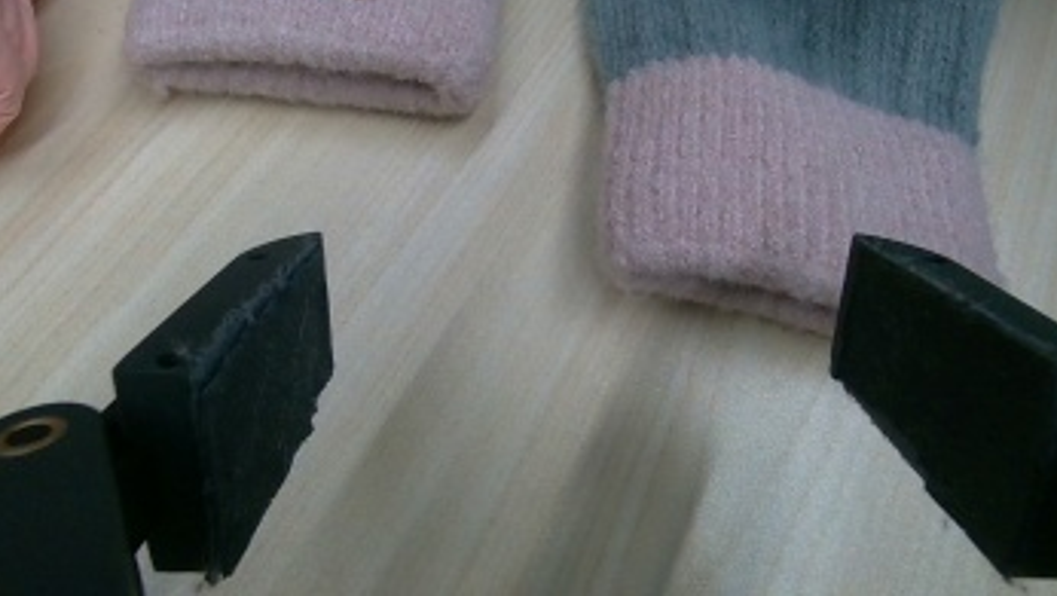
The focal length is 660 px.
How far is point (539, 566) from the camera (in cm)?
11.2
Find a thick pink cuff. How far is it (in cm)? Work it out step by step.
Location: (762, 169)
Endpoints: (609, 155), (990, 244)
Size in the image = sqrt((990 - 609)^2 + (244 - 155)^2) = 391 px
True size: about 7.9 cm
Depth = focal length * true size / size in the image = 660 * 7.9 / 391 = 13.3 cm
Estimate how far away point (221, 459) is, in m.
0.065
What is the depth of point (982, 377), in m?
0.067
